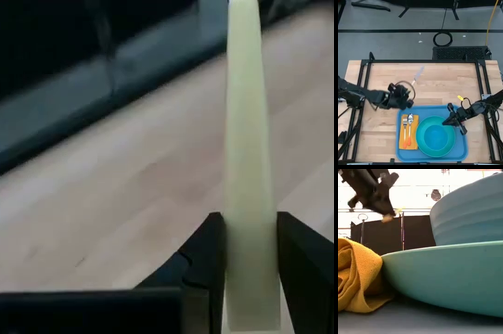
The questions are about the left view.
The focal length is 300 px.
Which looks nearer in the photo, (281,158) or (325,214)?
(325,214)

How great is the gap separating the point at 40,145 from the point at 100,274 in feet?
0.667

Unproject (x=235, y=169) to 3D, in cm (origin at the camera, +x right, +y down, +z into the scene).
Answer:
(2.5, 0.1, 10.4)

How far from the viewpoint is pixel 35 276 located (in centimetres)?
30.3

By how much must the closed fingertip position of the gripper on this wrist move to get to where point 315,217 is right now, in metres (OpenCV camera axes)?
(0.118, 0.030, 0.172)

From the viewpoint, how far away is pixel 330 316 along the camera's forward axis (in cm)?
5.8

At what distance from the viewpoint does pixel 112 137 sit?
0.409 meters

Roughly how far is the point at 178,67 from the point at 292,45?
0.196m

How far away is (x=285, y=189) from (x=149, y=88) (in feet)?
0.834

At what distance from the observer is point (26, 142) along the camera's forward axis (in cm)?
42.2

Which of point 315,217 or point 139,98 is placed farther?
point 139,98

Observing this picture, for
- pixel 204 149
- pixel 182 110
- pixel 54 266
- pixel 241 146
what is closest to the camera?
pixel 241 146

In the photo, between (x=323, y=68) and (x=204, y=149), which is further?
(x=323, y=68)

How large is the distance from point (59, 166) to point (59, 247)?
0.112 m

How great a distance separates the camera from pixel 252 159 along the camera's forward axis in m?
0.105

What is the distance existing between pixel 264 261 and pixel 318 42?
492 mm

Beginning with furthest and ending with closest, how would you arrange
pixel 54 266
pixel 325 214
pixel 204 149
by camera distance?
pixel 204 149
pixel 54 266
pixel 325 214

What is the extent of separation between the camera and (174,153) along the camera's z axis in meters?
0.370

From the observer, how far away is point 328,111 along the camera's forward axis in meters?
0.364

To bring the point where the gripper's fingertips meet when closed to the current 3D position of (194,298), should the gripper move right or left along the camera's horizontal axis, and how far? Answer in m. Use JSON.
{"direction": "left", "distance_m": 0.024}

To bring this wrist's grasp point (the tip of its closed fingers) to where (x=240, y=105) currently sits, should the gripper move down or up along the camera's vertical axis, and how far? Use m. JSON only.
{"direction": "up", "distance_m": 0.045}

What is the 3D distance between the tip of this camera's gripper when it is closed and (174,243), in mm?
197

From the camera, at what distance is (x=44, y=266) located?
1.011 ft

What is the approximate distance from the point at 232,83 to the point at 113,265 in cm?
22.6

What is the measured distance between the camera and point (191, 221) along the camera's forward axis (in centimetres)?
30.6

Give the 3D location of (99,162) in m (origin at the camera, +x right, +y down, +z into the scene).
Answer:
(-0.079, -0.005, 0.384)

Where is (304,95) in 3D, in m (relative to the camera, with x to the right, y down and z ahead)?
(0.190, -0.100, 0.391)
